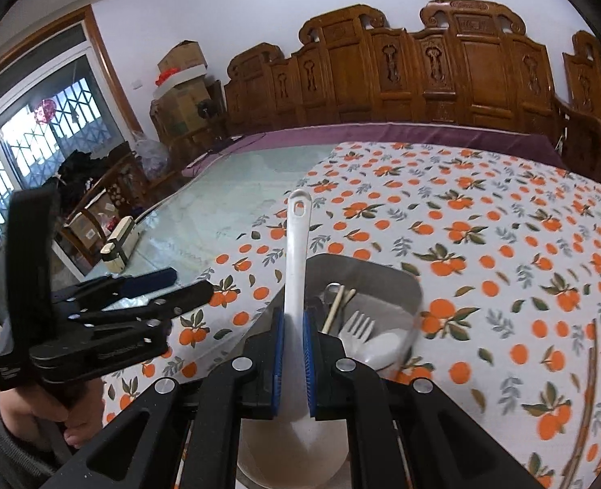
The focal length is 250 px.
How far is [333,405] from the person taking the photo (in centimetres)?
6.5

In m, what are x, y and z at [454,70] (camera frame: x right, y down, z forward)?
(0.690, -0.782, 0.751)

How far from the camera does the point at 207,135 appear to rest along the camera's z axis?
1656 millimetres

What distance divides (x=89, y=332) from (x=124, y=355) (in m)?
0.023

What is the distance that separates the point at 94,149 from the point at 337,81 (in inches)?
126.83

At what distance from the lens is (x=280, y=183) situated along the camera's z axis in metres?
0.551

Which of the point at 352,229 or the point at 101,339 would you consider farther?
the point at 352,229

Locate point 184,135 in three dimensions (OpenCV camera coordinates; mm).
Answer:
(-828, -798, 1540)

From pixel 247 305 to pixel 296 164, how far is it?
1.404ft

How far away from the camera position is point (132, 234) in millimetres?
575

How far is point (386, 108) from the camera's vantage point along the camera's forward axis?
105.5 centimetres

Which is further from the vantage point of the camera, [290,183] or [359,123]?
[359,123]

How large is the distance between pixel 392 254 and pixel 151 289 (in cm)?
26.8

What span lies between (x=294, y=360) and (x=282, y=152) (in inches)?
27.77

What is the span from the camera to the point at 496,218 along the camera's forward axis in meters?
0.276

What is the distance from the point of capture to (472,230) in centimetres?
27.7

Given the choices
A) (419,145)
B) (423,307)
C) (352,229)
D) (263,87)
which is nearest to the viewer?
(423,307)

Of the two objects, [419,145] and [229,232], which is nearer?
[229,232]

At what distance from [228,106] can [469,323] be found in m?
2.055

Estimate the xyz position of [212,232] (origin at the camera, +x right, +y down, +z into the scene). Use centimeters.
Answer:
(-17.7, -2.5, 48.5)

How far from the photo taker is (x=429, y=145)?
50.1cm

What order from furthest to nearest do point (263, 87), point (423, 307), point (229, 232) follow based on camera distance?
point (263, 87) > point (229, 232) > point (423, 307)

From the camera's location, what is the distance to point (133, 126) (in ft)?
5.309
